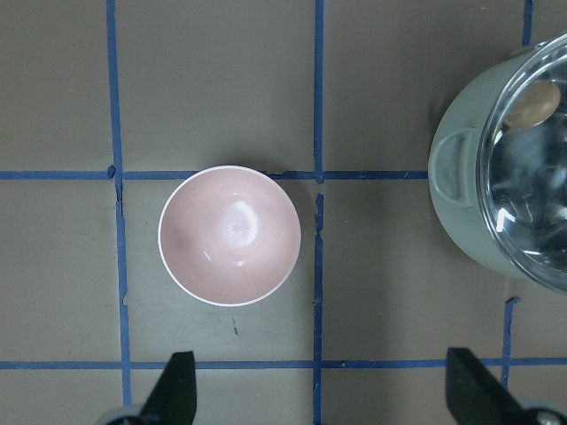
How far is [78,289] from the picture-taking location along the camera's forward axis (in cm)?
49.9

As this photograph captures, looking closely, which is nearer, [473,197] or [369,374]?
[473,197]

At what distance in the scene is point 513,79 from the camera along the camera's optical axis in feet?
1.180

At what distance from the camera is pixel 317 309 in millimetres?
506

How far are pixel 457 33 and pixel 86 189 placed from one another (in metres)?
0.472

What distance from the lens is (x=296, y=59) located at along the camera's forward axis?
474mm

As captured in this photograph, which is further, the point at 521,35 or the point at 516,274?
the point at 521,35

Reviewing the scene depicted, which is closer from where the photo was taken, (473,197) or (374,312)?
(473,197)

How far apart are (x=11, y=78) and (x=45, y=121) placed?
62mm

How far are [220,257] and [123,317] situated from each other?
14.5 cm

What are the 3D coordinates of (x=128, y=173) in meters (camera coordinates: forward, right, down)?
(0.485, -0.189, -0.045)

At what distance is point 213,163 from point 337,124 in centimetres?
15.3

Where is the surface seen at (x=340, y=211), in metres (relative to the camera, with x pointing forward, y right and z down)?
(0.494, 0.064, -0.001)

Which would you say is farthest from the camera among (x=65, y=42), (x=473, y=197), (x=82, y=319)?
(x=82, y=319)

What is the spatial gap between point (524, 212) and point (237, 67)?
360mm

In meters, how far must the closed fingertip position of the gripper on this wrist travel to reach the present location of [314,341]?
0.366

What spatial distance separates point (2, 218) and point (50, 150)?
0.337 feet

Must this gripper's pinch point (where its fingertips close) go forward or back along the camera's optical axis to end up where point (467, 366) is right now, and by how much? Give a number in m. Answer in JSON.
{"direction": "back", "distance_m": 0.030}

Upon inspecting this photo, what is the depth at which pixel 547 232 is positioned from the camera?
0.444 m

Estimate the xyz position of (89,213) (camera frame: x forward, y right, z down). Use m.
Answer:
(0.489, -0.237, 0.003)

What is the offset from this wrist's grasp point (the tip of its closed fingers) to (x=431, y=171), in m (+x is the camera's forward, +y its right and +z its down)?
(0.254, 0.133, -0.099)

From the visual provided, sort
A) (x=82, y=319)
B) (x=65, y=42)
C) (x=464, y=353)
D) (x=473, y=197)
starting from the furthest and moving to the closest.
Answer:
(x=82, y=319) → (x=65, y=42) → (x=473, y=197) → (x=464, y=353)

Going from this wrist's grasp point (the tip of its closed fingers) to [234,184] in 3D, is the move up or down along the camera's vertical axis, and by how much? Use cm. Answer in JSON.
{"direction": "up", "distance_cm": 8.9}

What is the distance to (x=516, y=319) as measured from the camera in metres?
0.511

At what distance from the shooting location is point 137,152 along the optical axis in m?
0.482

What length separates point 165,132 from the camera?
0.480 meters

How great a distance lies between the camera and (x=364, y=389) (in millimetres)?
518
